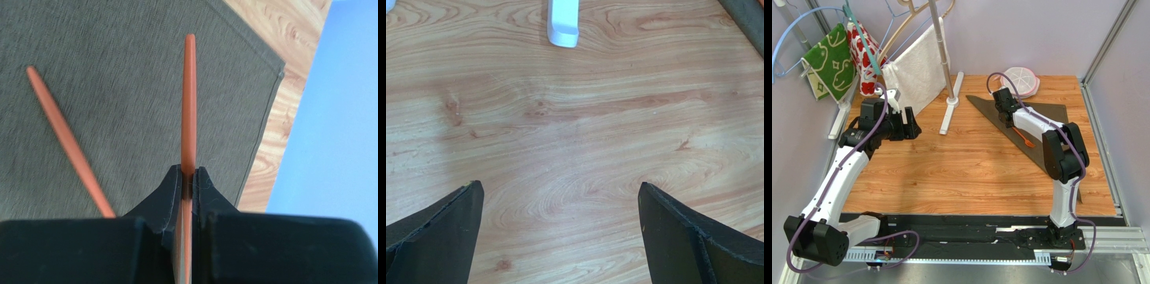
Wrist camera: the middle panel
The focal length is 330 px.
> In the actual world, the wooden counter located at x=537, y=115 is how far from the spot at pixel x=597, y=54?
101 mm
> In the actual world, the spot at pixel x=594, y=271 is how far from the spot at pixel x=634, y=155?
144 mm
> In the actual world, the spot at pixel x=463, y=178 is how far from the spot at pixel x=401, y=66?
124 mm
